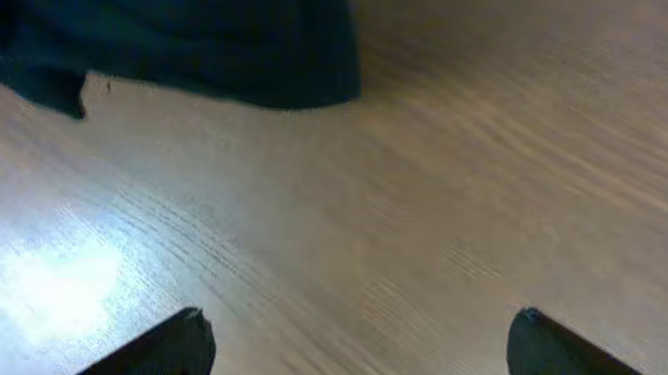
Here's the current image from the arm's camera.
Quick one: gripper-relative move to the black garment at pixel 221,23, all three components?
Options: left: 8.4 centimetres, down: 5.4 centimetres and forward: 19.4 centimetres | right: 8.4 centimetres, down: 5.4 centimetres and forward: 19.4 centimetres | right: 8.4 centimetres, up: 5.4 centimetres and forward: 19.4 centimetres | left: 8.4 centimetres, up: 5.4 centimetres and forward: 19.4 centimetres
left: 8.4 centimetres, up: 5.4 centimetres and forward: 19.4 centimetres
